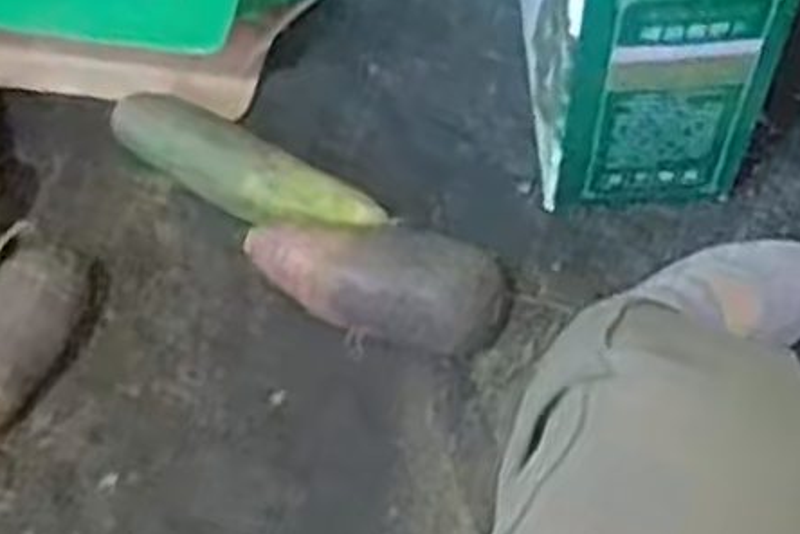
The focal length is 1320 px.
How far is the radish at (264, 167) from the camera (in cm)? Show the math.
Opposite edges: (126, 96), (374, 227)
True size ≈ 19.7 cm
Size in pixels = √((374 - 126)² + (227 - 96)²) = 280 px
Distance = focal length · true size / size in pixels = 1320 · 19.7 / 280 = 92.9 cm
